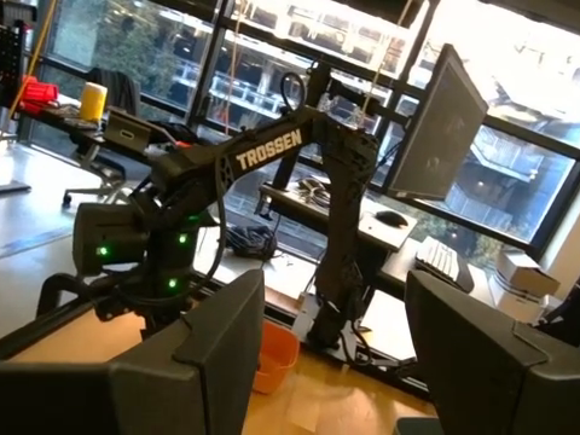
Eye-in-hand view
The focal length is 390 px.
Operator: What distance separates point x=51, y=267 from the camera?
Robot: 7.4 feet
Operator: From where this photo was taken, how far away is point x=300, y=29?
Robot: 11.0 feet
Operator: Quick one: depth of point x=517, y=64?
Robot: 10.1 feet
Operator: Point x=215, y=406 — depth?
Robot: 0.2 feet
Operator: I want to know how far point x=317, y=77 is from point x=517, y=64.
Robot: 8.9 feet
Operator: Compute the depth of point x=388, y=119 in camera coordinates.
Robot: 4.1 feet
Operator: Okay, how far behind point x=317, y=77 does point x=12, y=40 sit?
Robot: 2.7 feet
